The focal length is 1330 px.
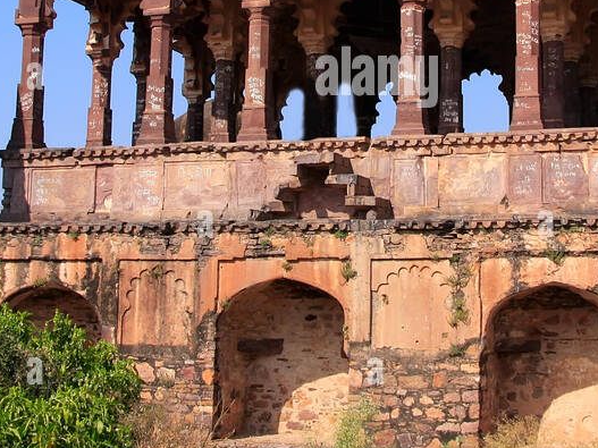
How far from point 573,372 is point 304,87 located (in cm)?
984

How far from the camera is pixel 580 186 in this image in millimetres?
16456

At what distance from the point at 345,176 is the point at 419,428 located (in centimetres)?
326

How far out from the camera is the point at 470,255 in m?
16.2

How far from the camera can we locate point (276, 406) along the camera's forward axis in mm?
18046

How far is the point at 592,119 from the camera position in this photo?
22.2m

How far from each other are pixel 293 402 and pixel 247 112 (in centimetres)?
403

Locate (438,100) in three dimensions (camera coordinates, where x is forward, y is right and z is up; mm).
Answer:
(19349, 2048, 1813)

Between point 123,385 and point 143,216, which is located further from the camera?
point 143,216

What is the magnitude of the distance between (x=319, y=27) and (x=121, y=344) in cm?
607

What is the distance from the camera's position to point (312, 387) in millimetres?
17904

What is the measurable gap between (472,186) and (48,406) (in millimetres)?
6971

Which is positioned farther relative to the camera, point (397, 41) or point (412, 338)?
point (397, 41)

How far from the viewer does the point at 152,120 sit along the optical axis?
19177mm

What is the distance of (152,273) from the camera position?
17685 millimetres

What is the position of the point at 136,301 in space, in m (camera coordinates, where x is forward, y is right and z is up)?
(17.74, -2.13, -1.01)

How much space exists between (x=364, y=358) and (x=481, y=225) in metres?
2.19

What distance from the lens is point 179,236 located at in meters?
17.6

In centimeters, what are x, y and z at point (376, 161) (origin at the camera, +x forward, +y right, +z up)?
(1739, 101, 82)

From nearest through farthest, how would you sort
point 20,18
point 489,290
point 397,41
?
point 489,290, point 20,18, point 397,41

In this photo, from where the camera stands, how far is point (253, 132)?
18446mm

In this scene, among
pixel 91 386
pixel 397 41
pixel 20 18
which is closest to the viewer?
pixel 91 386

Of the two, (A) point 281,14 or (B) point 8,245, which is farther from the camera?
(A) point 281,14
